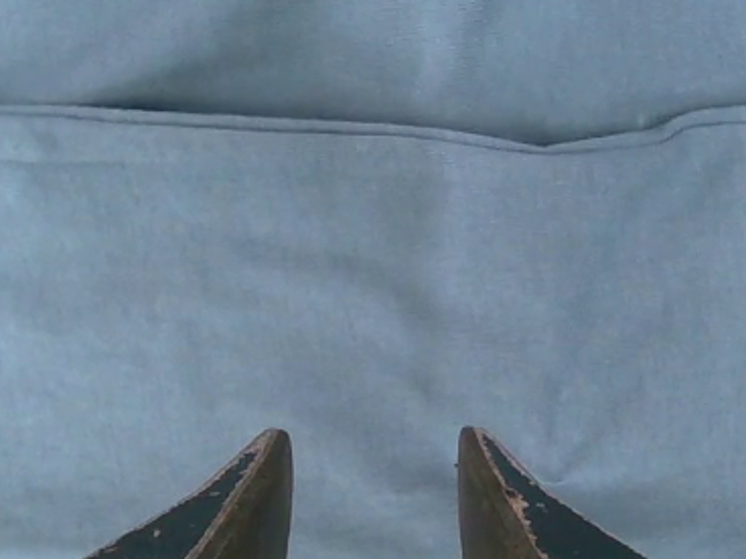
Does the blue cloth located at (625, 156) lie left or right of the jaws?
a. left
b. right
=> b. right
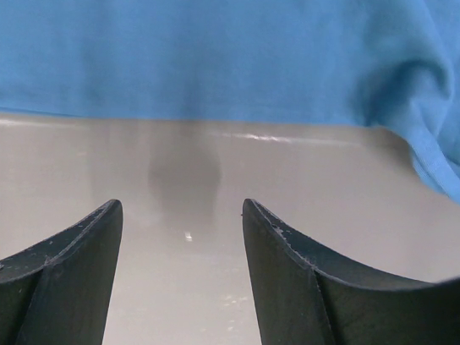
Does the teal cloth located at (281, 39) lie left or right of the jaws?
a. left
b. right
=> b. right
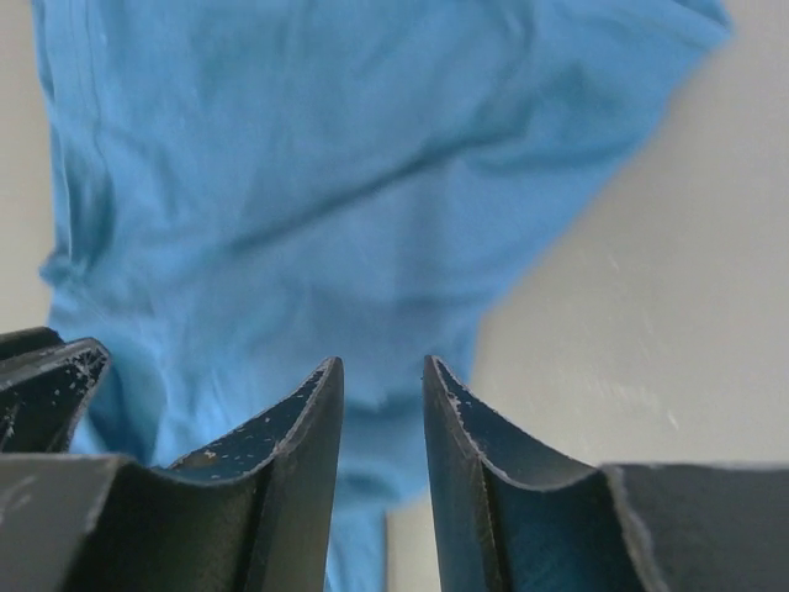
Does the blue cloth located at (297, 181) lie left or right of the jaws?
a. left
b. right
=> a. left
